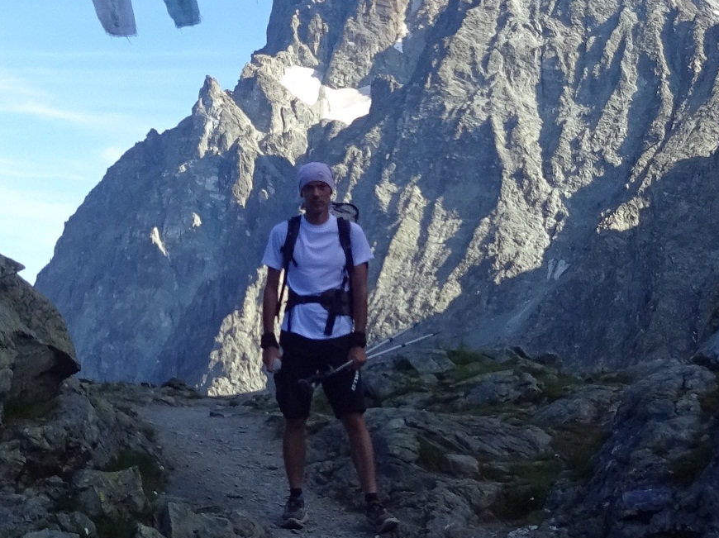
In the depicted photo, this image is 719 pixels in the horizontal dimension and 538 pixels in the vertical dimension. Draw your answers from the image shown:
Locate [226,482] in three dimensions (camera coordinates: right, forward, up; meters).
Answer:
(-1.47, 13.18, -2.36)

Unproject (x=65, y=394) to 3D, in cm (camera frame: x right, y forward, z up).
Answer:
(-302, 1222, -129)

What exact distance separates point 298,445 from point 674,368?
4206mm

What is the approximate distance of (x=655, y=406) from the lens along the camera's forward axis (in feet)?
36.8

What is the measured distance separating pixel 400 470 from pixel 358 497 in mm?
545

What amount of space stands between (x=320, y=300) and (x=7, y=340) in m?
3.45

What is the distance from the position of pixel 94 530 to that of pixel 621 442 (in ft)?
16.1

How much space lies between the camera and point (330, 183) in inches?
403

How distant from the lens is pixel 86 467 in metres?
11.4

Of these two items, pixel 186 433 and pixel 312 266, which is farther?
pixel 186 433

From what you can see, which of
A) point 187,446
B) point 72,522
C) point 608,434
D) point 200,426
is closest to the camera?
point 72,522

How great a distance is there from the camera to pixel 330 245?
10.2 meters

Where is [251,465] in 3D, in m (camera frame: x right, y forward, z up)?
(-1.33, 14.66, -2.42)

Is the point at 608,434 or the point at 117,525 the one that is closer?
the point at 117,525

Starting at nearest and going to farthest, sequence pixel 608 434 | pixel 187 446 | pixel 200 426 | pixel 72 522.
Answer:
1. pixel 72 522
2. pixel 608 434
3. pixel 187 446
4. pixel 200 426

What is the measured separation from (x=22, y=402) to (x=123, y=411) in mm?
3629

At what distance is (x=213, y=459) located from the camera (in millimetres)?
14718

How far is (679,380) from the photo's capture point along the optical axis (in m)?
11.6

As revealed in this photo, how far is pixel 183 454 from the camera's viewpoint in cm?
1427

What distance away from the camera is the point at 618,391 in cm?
1719

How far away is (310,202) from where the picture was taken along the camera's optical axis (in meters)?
10.2

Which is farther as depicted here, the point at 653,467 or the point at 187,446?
the point at 187,446

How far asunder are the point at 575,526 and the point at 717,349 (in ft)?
9.74
